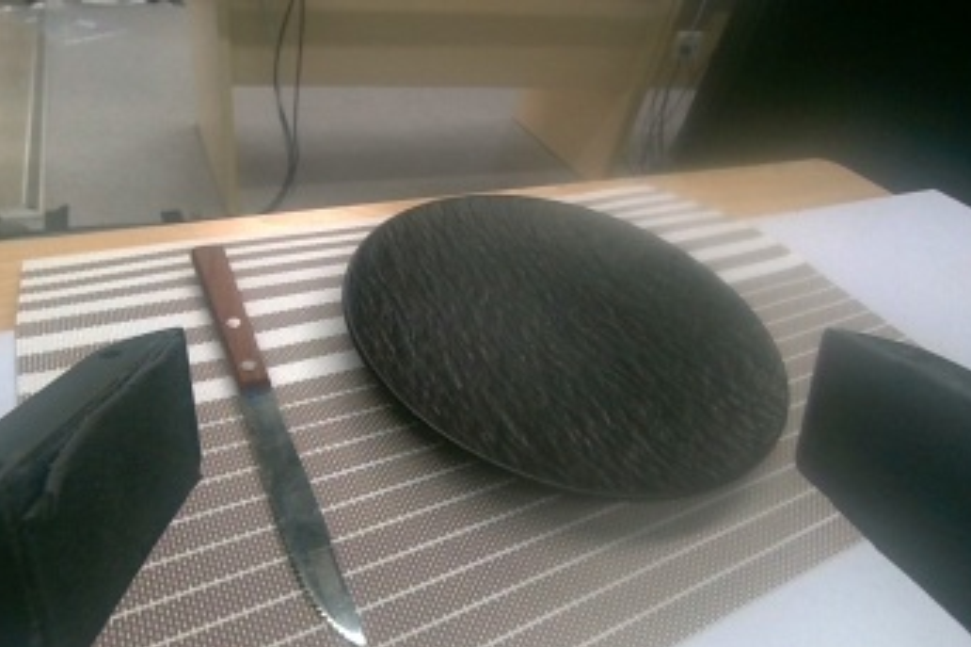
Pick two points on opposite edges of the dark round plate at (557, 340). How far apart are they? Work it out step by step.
Physical span ≈ 20.2 cm
Opposite edges: (354, 254), (777, 436)
Apparent span = sqrt((777 - 354)^2 + (436 - 254)^2) = 460 px
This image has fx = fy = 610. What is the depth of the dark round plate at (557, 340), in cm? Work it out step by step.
Depth = focal length * physical span / apparent span = 610 * 20.2 / 460 = 26.8 cm
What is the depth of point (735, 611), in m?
0.214
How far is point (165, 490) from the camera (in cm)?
7.8
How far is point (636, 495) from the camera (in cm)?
22.0
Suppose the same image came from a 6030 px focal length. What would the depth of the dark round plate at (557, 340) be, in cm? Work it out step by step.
Depth = focal length * physical span / apparent span = 6030 * 20.2 / 460 = 264.8 cm
